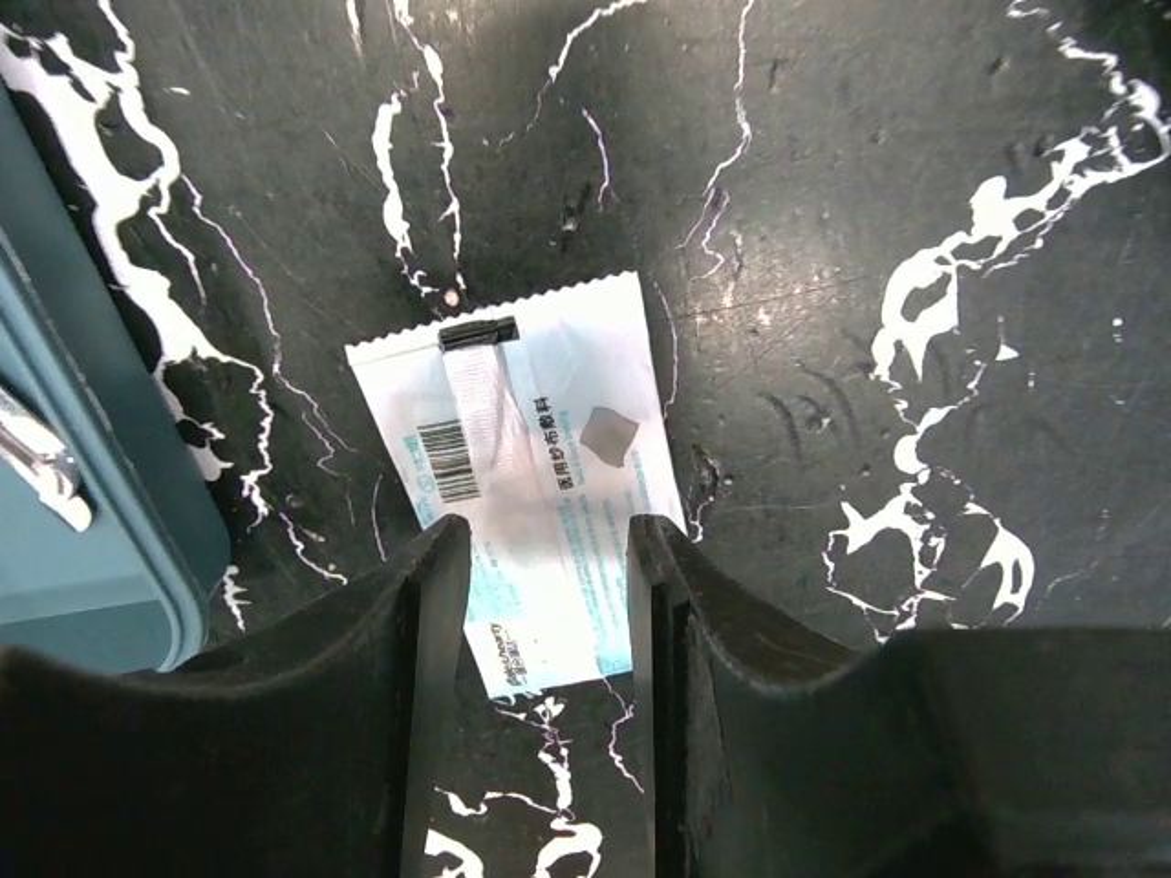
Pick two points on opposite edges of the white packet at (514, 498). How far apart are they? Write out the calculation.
Actual size ≈ 5.9 cm
Opposite edges: (419, 522), (670, 461)
Apparent size = √((670 - 419)² + (522 - 461)²) = 258 px
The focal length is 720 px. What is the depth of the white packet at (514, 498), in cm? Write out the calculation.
Depth = focal length × actual size / apparent size = 720 × 5.9 / 258 = 16.5 cm
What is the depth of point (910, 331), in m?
0.146
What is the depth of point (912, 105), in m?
0.126
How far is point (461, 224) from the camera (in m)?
0.135
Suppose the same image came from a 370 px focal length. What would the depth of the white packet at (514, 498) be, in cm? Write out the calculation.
Depth = focal length × actual size / apparent size = 370 × 5.9 / 258 = 8.5 cm
